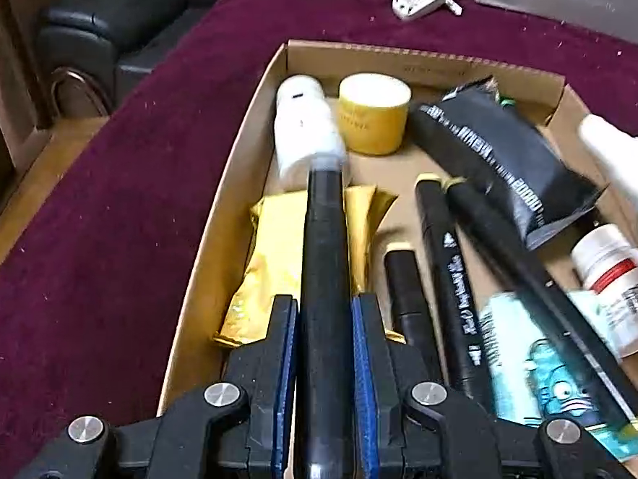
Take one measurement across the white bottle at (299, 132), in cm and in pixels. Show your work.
Actual size ≈ 2.9 cm
Opposite edges: (275, 134), (337, 129)
Apparent size = √((337 − 275)² + (134 − 129)²) = 62 px
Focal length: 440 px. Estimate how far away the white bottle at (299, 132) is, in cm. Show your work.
Distance from the camera = focal length × actual size / apparent size = 440 × 2.9 / 62 = 20.6 cm
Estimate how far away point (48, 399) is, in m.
0.125
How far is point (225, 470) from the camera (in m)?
0.062
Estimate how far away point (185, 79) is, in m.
0.286
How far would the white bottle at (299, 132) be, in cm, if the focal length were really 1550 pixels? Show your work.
Distance from the camera = focal length × actual size / apparent size = 1550 × 2.9 / 62 = 72.5 cm
